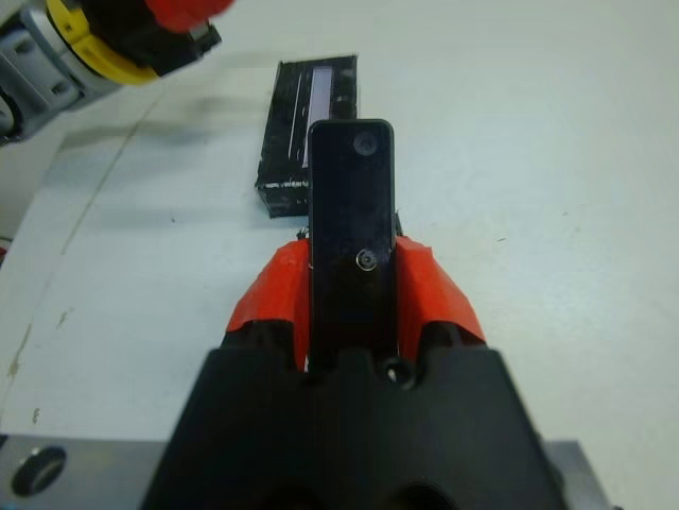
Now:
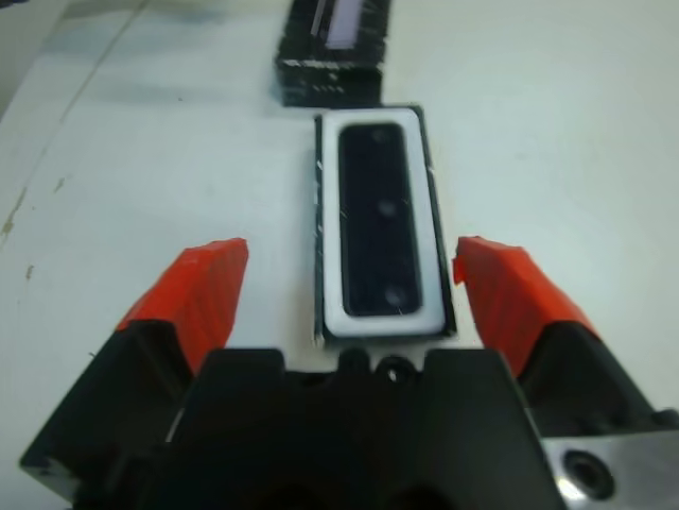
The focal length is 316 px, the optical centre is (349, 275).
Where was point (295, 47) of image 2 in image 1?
[274, 169]
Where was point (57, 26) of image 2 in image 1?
[55, 157]
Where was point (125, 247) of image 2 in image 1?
[126, 378]
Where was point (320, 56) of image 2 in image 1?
[299, 177]
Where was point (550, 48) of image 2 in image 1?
[512, 129]
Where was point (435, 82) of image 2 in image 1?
[409, 177]
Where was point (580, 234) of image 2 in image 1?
[573, 315]
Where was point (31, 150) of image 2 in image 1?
[35, 285]
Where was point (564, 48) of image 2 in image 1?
[527, 126]
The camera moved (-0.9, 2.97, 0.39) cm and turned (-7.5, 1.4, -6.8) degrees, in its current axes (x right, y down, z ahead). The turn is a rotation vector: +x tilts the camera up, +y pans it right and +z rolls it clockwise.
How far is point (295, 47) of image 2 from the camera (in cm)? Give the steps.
In image 1: (274, 169)
Lens distortion: small
Without the rotation = (274, 169) rotated by (7.5, -1.4, 6.8) degrees = (278, 111)
Disparity in y = 111 - 47 = 64 px
Pixels from centre = 111 - 275 = -164 px
Depth = (focal length * move down - pixels from centre * move ahead) / disparity = (316 * 2.97 - (-164) * 0.39) / 64 = (938.52 - (-63.96)) / 64 = 1002.48 / 64 = 15.7 cm
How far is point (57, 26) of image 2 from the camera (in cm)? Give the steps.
In image 1: (55, 157)
Lens distortion: too large to triangulate
Depth by eye ~ 20.7 cm
